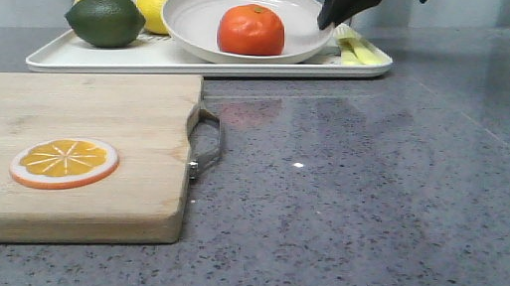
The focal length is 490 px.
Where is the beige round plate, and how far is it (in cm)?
(193, 15), 59.3 cm
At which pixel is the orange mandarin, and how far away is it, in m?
(243, 29), 0.478 m
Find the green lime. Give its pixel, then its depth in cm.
(96, 20), 57.3 cm
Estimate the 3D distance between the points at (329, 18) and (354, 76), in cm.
10.3
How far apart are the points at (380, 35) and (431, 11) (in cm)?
10.9
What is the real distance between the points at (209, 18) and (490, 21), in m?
0.47
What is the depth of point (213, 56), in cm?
49.0
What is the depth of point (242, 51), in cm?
48.3
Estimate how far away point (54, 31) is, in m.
0.75
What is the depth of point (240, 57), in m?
0.48
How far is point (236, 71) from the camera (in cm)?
48.1
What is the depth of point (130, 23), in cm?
58.4
